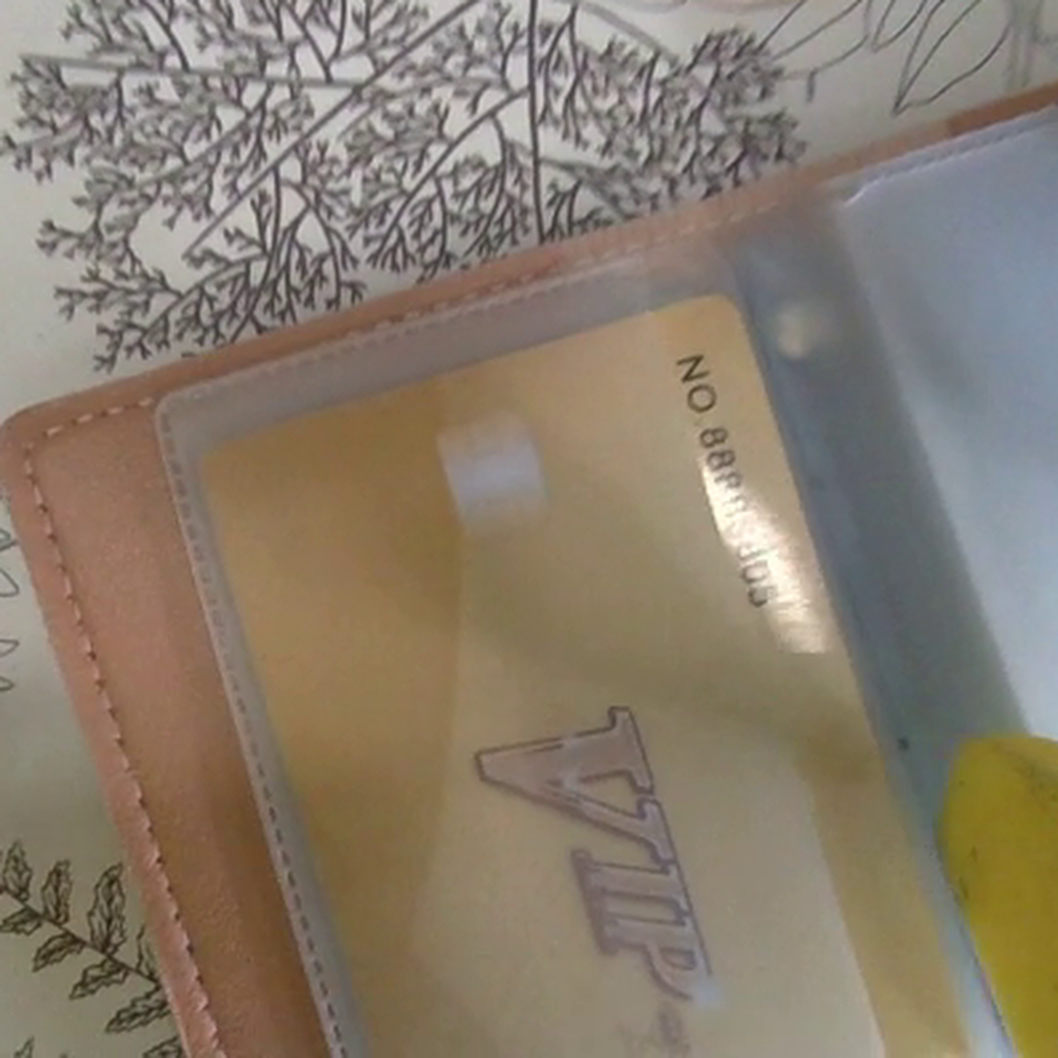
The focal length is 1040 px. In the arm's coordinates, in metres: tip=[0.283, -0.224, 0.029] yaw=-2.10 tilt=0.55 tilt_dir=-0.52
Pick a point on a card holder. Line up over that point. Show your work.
Card holder: pixel (534, 624)
Spot straight below the gripper: (423, 783)
Offset right in the picture ~ 0.011 m
Offset up in the picture ~ 0.015 m
Picture right, in the arm's axes = (cos(yaw), sin(yaw)) = (cos(-2.10), sin(-2.10)) = (-0.505, -0.863)
Picture up, in the arm's axes = (-sin(yaw), cos(yaw)) = (0.863, -0.505)
Move = offset right * picture right + offset up * picture up = 0.011 * (-0.505, -0.863) + 0.015 * (0.863, -0.505) = (0.007, -0.017) m
Goal = tip + move = (0.283, -0.224) + (0.007, -0.017) = (0.290, -0.241) m
Length of the move = sqrt(0.007**2 + (-0.017)**2) = 0.018 m
Lined up before moving (within 0.02 m)? 0.018 < 0.02, so yes
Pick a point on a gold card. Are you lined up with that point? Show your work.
Gold card: pixel (574, 752)
Spot straight below the gripper: (423, 783)
Offset right in the picture ~ 0.014 m
Offset up in the picture ~ 0.002 m
Picture right, in the arm's axes = (cos(yaw), sin(yaw)) = (cos(-2.10), sin(-2.10)) = (-0.505, -0.863)
Picture up, in the arm's axes = (-sin(yaw), cos(yaw)) = (0.863, -0.505)
Move = offset right * picture right + offset up * picture up = 0.014 * (-0.505, -0.863) + 0.002 * (0.863, -0.505) = (-0.005, -0.013) m
Goal = tip + move = (0.283, -0.224) + (-0.005, -0.013) = (0.278, -0.237) m
Length of the move = sqrt((-0.005)**2 + (-0.013)**2) = 0.014 m
Lined up (within 0.02 m)? 0.014 < 0.02, so yes
